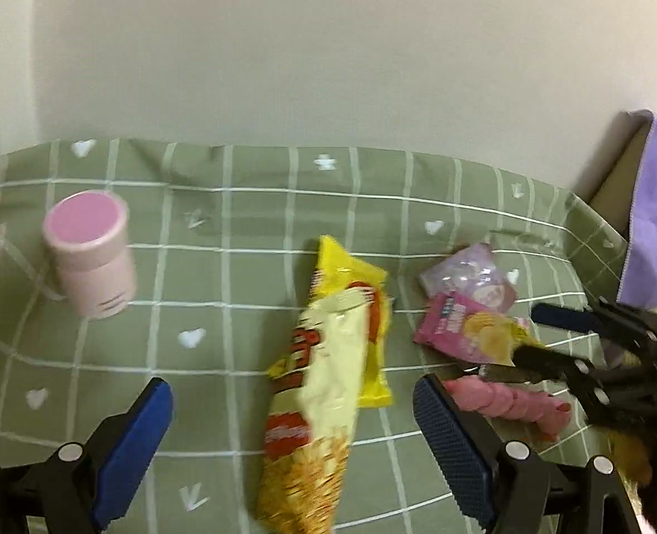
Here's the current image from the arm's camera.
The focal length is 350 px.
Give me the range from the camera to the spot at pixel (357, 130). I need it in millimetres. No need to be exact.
Looks like 262mm.

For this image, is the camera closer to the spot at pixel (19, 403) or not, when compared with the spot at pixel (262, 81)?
Yes

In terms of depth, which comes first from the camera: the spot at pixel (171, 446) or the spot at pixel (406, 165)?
The spot at pixel (171, 446) is closer.

